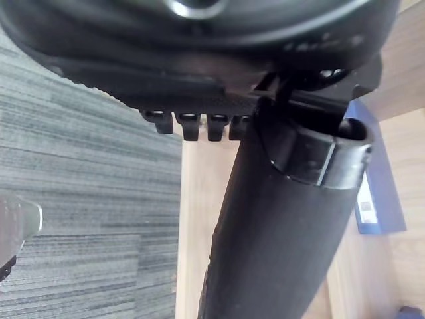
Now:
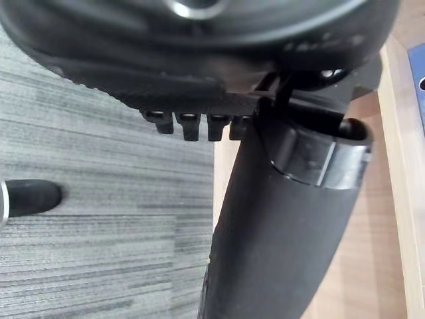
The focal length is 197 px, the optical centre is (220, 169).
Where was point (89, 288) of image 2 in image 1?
[47, 311]
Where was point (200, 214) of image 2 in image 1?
[166, 232]
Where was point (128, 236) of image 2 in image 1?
[90, 257]
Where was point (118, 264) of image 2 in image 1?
[79, 285]
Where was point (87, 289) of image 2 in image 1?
[45, 312]
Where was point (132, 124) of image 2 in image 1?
[100, 145]
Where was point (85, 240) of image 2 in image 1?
[45, 262]
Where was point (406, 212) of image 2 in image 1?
hidden
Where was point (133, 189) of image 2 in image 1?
[98, 209]
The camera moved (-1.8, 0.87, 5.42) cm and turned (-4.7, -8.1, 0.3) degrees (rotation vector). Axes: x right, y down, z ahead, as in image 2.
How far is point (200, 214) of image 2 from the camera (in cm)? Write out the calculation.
Match in image 1: (166, 232)
Lens distortion: small
With the camera's turn undone = (166, 232) rotated by (4.7, 8.1, -0.3) degrees = (196, 213)
Shift in x = 196 - 200 = -4 px, too small to triangulate
Estimated depth: about 59.1 cm
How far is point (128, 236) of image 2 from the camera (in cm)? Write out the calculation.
Match in image 1: (90, 257)
Lens distortion: small
With the camera's turn undone = (90, 257) rotated by (4.7, 8.1, -0.3) degrees = (130, 233)
Shift in y = 233 - 236 = -3 px, too small to triangulate
Estimated depth: about 48.2 cm
